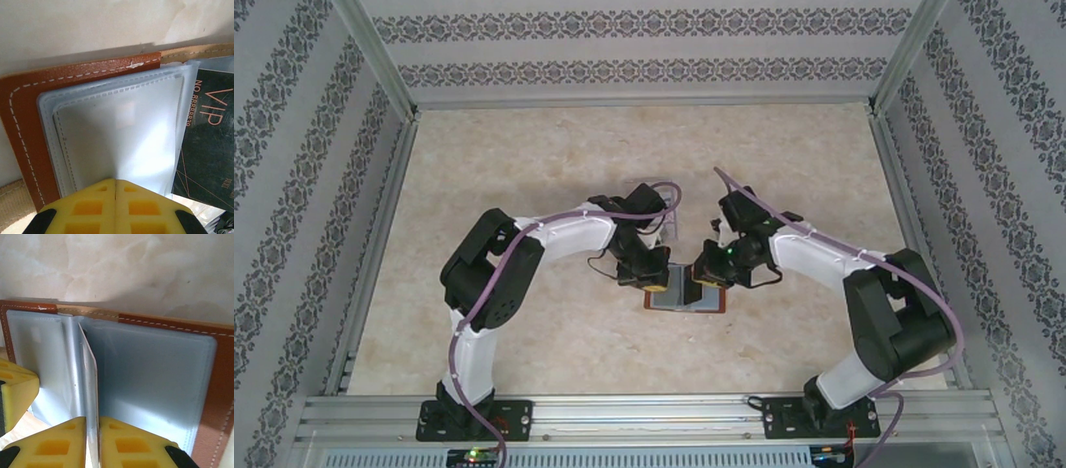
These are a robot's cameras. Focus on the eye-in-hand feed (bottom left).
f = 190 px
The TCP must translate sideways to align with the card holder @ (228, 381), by 0.060 m right.
